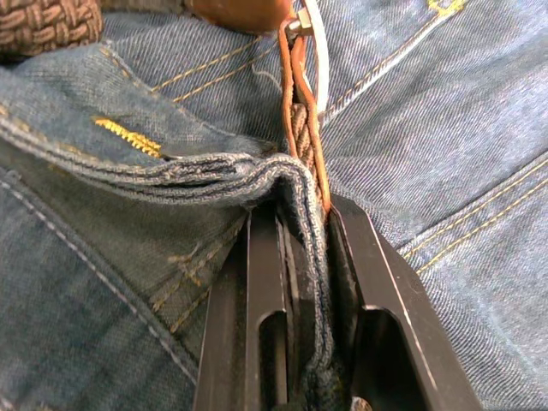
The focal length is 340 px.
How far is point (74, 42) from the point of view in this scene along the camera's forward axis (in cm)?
10.3

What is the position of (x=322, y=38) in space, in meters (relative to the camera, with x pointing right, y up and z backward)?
(0.014, 0.046, -0.094)

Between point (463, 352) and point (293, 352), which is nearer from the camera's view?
point (293, 352)

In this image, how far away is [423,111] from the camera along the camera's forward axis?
0.113 meters

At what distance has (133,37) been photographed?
0.359 feet

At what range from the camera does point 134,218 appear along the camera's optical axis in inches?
3.68

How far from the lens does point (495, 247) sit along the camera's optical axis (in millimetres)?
103

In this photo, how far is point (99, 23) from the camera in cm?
10.9

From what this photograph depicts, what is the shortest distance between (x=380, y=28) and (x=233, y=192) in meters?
0.097

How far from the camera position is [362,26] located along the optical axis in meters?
0.125

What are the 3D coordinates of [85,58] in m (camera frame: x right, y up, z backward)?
(-0.057, 0.043, -0.101)

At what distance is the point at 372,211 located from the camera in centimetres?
10.1

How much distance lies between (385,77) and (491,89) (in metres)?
0.039

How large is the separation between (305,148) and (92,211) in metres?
0.062

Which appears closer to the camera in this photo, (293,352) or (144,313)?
(293,352)

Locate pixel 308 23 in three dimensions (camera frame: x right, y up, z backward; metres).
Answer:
(0.009, 0.049, -0.091)

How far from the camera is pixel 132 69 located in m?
0.107

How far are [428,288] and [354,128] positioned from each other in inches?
2.17

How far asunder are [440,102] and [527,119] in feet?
0.113

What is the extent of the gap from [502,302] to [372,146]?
0.199 feet

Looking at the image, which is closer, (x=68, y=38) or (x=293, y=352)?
(x=293, y=352)
